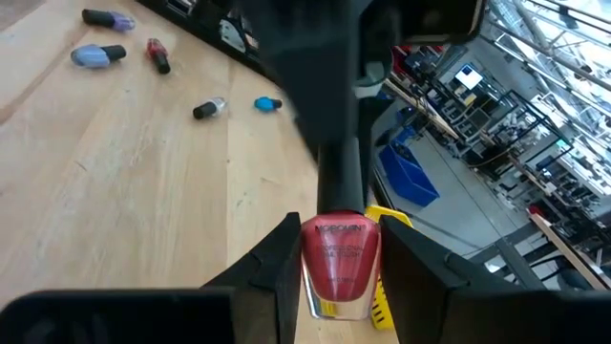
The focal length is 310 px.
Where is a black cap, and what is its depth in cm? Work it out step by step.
Position in the image: (204, 110)
Endpoints: (193, 116), (215, 106)
Size in pixels = sqrt((215 - 193)^2 + (116 - 106)^2) = 24 px
Real size: about 3.2 cm
Depth = focal length * real size / size in pixels = 310 * 3.2 / 24 = 41.3 cm
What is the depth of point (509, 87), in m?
4.930
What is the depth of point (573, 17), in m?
4.264
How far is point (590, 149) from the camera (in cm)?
466.0
